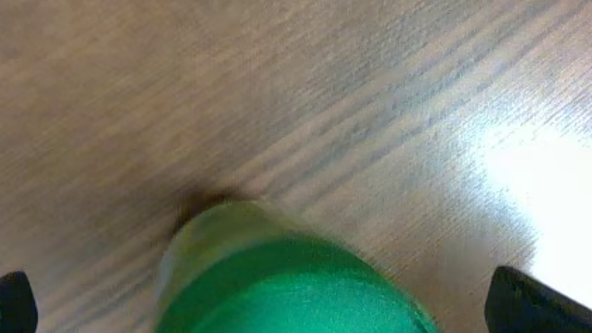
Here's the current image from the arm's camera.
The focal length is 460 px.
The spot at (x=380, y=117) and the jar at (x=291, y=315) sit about 10.9 centimetres from each other.
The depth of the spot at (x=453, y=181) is 19.3 centimetres.
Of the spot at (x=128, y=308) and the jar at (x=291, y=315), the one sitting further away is the spot at (x=128, y=308).
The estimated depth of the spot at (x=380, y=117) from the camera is 18.3 centimetres.
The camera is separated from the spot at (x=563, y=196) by 20.7 centimetres.
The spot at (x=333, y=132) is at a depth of 17.9 centimetres.
